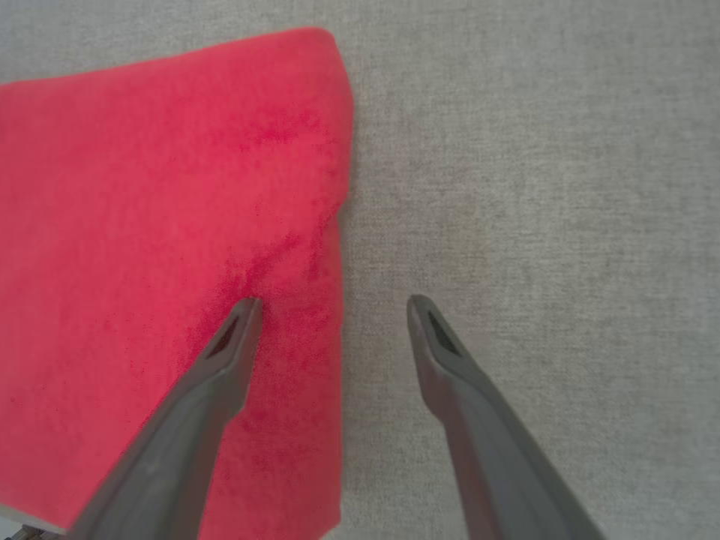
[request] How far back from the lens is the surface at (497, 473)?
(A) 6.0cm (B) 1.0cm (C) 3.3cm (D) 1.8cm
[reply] (A)
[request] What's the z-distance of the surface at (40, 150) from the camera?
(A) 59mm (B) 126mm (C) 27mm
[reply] (B)
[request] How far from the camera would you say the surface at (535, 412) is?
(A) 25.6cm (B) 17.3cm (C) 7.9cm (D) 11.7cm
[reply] (D)
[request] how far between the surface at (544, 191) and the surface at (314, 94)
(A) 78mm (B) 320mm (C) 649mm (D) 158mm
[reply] (A)
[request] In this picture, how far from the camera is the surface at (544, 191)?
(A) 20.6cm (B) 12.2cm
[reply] (B)
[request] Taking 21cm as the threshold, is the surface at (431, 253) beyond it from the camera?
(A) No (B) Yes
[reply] (A)
